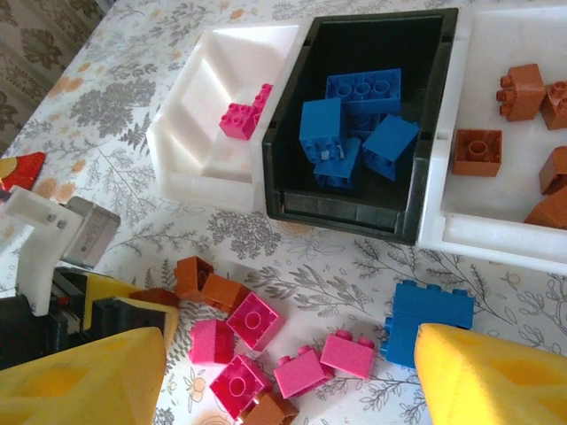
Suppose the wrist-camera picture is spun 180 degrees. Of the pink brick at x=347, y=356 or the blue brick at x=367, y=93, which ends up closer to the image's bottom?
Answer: The blue brick
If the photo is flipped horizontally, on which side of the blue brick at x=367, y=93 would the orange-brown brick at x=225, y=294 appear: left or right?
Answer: Right
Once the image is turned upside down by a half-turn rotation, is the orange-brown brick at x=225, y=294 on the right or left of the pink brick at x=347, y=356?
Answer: Right
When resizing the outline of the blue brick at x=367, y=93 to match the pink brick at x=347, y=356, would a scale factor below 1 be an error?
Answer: No
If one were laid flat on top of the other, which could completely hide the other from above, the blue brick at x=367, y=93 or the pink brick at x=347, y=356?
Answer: The blue brick
